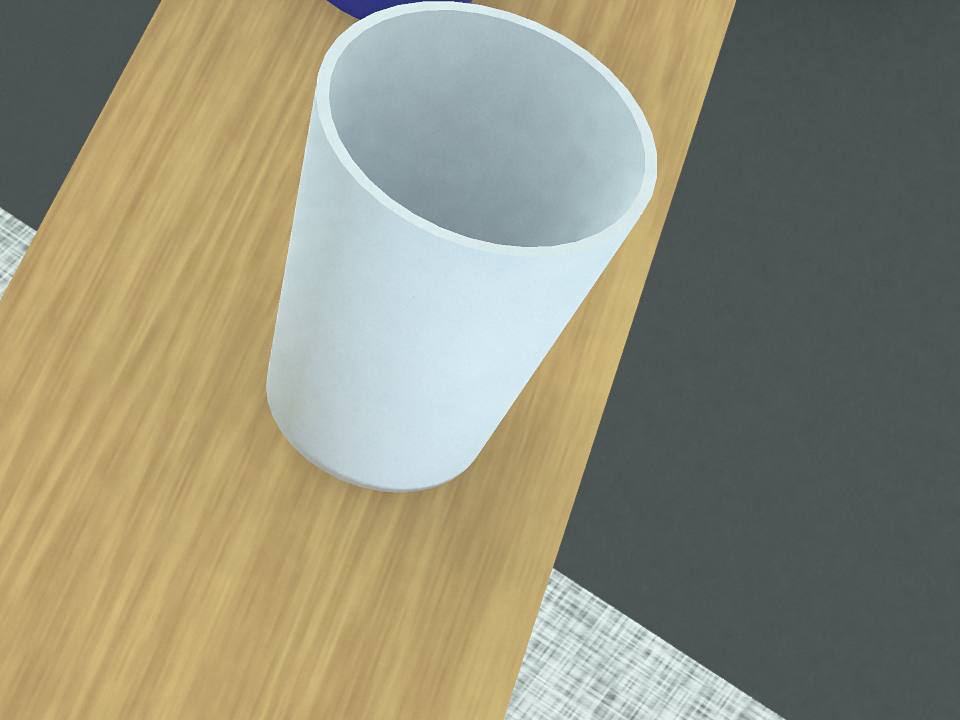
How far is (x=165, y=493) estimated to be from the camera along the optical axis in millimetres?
770

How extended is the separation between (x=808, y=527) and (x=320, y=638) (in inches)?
74.95

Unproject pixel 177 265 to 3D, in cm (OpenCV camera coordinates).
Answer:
(-7.8, -2.4, 82.0)

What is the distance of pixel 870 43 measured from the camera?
307.6 cm

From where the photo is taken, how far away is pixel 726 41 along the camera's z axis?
3.016 metres

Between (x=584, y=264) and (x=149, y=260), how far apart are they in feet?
0.468

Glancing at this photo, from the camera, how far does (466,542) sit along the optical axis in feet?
2.581

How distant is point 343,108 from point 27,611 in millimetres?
140

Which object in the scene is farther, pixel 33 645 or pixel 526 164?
pixel 526 164

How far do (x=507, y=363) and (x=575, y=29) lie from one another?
201 mm

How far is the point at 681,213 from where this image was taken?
2840mm

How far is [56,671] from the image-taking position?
726mm

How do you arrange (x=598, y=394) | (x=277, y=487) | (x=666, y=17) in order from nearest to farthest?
1. (x=277, y=487)
2. (x=598, y=394)
3. (x=666, y=17)

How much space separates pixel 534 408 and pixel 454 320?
9.7 cm

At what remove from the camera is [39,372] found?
784 millimetres

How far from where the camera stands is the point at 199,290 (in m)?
0.817

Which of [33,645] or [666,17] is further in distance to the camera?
[666,17]

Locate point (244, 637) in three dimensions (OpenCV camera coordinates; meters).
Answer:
(-0.055, 0.065, 0.748)

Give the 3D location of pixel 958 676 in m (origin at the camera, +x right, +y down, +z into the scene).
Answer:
(0.384, 0.254, 2.570)

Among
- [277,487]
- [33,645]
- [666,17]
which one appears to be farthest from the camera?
[666,17]

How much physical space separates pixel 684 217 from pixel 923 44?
1.320 feet

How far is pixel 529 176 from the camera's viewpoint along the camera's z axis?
0.785 m
